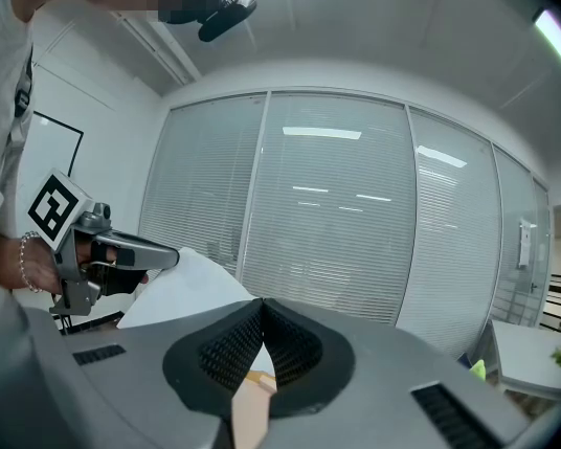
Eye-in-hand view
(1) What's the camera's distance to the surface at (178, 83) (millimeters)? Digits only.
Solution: 1256
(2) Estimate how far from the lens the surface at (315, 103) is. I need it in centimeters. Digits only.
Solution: 103
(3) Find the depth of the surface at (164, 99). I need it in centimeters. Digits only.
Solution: 129
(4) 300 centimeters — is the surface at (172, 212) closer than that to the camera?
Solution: Yep.
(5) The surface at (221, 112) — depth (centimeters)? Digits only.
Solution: 115
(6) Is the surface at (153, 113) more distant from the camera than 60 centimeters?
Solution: Yep.
